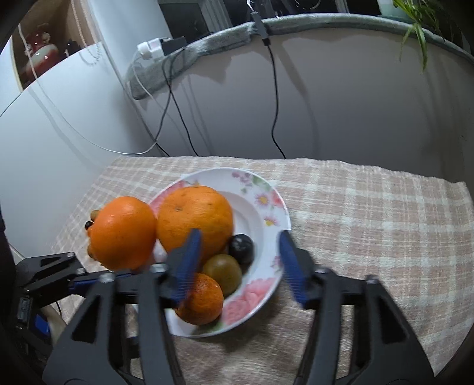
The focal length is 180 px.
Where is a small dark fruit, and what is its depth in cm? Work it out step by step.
Pixel: (240, 245)
Opposite edges: (228, 249), (253, 249)
Apparent size = 253 - 228 = 25 px
Real size ~ 2.0 cm
Distance from the camera = focal length * real size / apparent size = 180 * 2.0 / 25 = 14.4 cm
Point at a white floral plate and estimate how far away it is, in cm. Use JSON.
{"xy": [259, 209], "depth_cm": 16.9}
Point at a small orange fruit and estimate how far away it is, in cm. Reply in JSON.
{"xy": [201, 308], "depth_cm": 9.2}
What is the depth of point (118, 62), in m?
0.392
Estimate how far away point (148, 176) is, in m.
0.321
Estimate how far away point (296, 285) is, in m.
0.074
